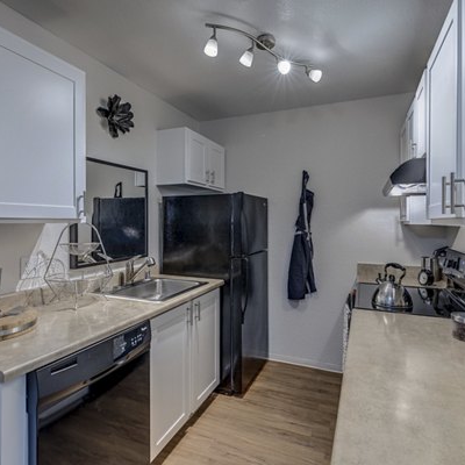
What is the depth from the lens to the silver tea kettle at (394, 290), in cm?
184.7
